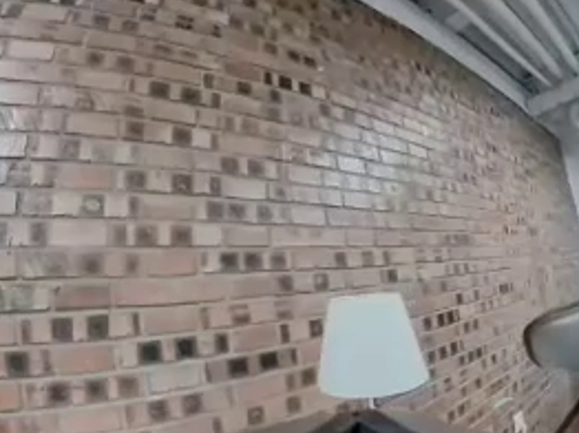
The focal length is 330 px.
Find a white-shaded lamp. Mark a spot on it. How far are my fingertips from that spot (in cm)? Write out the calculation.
Where the fingertips would meet: at (359, 400), depth ≈ 11.0 cm
White-shaded lamp: at (370, 350), depth ≈ 54.0 cm
Forward = object depth - fingertip depth = 54.0 - 11.0 = 43.0 cm
Right of the fingertips ≈ 4.8 cm
Down from the fingertips ≈ 11.8 cm
Total distance = sqrt(forward^2 + right^2 + down^2) = sqrt(43.0^2 + 4.8^2 + 11.8^2) = 44.8 cm
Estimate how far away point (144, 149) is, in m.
0.647
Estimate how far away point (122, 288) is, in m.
0.586
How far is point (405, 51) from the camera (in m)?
1.333
